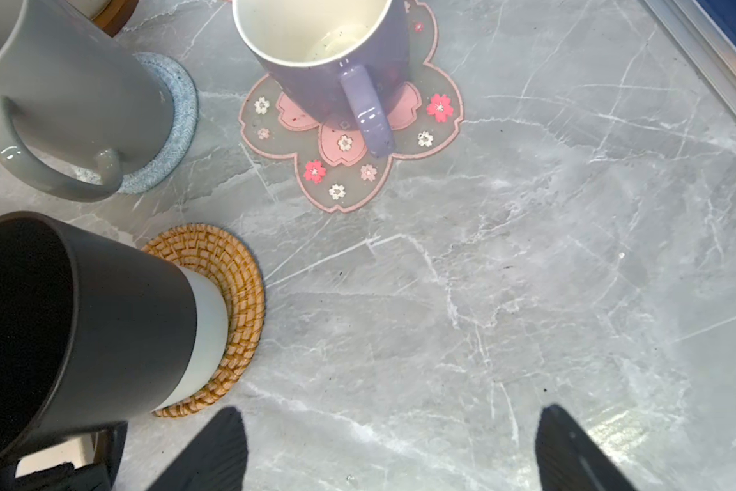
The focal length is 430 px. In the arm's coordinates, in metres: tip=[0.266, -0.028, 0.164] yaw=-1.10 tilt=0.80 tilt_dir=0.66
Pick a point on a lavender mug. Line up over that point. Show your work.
Lavender mug: at (322, 18)
Where the gripper would land: (437, 372)
Offset right in the picture ~ -0.067 m
Offset up in the picture ~ 0.204 m
Picture right, in the arm's axes = (cos(yaw), sin(yaw)) = (cos(-1.10), sin(-1.10)) = (0.454, -0.891)
Picture up, in the arm's axes = (-sin(yaw), cos(yaw)) = (0.891, 0.454)
Move = offset right * picture right + offset up * picture up = -0.067 * (0.454, -0.891) + 0.204 * (0.891, 0.454) = (0.151, 0.152) m
Goal = tip + move = (0.266, -0.028) + (0.151, 0.152) = (0.417, 0.124) m
Distance to move = sqrt(0.151**2 + 0.152**2) = 0.214 m
Lined up to begin with (within 0.02 m)? 0.214 >= 0.02, so no
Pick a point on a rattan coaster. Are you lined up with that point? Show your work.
Rattan coaster: at (236, 277)
Where the gripper would land: (437, 372)
Offset right in the picture ~ -0.124 m
Offset up in the picture ~ 0.051 m
Picture right, in the arm's axes = (cos(yaw), sin(yaw)) = (cos(-1.10), sin(-1.10)) = (0.454, -0.891)
Picture up, in the arm's axes = (-sin(yaw), cos(yaw)) = (0.891, 0.454)
Move = offset right * picture right + offset up * picture up = -0.124 * (0.454, -0.891) + 0.051 * (0.891, 0.454) = (-0.011, 0.134) m
Goal = tip + move = (0.266, -0.028) + (-0.011, 0.134) = (0.255, 0.106) m
Distance to move = sqrt((-0.011)**2 + 0.134**2) = 0.134 m
Lined up (within 0.02 m)? 0.134 >= 0.02, so no
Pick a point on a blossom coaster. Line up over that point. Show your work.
Blossom coaster: at (338, 175)
Where the gripper would land: (437, 372)
Offset right in the picture ~ -0.060 m
Offset up in the picture ~ 0.110 m
Picture right, in the arm's axes = (cos(yaw), sin(yaw)) = (cos(-1.10), sin(-1.10)) = (0.454, -0.891)
Picture up, in the arm's axes = (-sin(yaw), cos(yaw)) = (0.891, 0.454)
Move = offset right * picture right + offset up * picture up = -0.060 * (0.454, -0.891) + 0.110 * (0.891, 0.454) = (0.071, 0.103) m
Goal = tip + move = (0.266, -0.028) + (0.071, 0.103) = (0.337, 0.075) m
Distance to move = sqrt(0.071**2 + 0.103**2) = 0.125 m
Lined up to begin with (within 0.02 m)? 0.125 >= 0.02, so no
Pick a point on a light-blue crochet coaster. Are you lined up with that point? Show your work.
Light-blue crochet coaster: at (179, 110)
Where the gripper would land: (437, 372)
Offset right in the picture ~ -0.180 m
Offset up in the picture ~ 0.163 m
Picture right, in the arm's axes = (cos(yaw), sin(yaw)) = (cos(-1.10), sin(-1.10)) = (0.454, -0.891)
Picture up, in the arm's axes = (-sin(yaw), cos(yaw)) = (0.891, 0.454)
Move = offset right * picture right + offset up * picture up = -0.180 * (0.454, -0.891) + 0.163 * (0.891, 0.454) = (0.064, 0.234) m
Goal = tip + move = (0.266, -0.028) + (0.064, 0.234) = (0.330, 0.206) m
Distance to move = sqrt(0.064**2 + 0.234**2) = 0.243 m
Lined up (within 0.02 m)? 0.243 >= 0.02, so no
